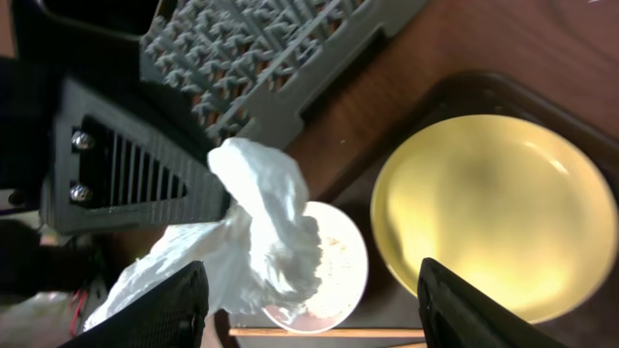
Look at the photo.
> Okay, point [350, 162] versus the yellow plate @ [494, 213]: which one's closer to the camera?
the yellow plate @ [494, 213]
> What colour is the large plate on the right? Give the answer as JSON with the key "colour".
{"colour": "yellow"}
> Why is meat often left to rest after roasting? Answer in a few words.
To keep its juices in
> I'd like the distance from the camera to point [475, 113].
31.8 centimetres
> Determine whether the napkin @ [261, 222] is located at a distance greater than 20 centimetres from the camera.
no
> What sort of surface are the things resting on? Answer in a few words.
A dark brown tabletop
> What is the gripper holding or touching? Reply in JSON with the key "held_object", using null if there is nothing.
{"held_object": "white tissue"}
